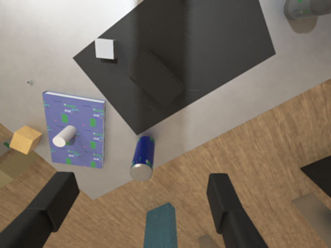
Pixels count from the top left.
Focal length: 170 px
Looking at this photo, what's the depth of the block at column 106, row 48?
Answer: Approximately 35.5 centimeters.
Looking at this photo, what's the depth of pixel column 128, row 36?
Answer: Approximately 37.8 centimeters.
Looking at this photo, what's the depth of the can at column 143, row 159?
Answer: Approximately 39.1 centimeters.
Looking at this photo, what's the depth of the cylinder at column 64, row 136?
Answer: Approximately 41.3 centimeters.
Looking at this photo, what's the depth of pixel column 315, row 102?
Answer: Approximately 145.7 centimeters.
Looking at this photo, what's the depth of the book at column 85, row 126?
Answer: Approximately 45.6 centimeters.
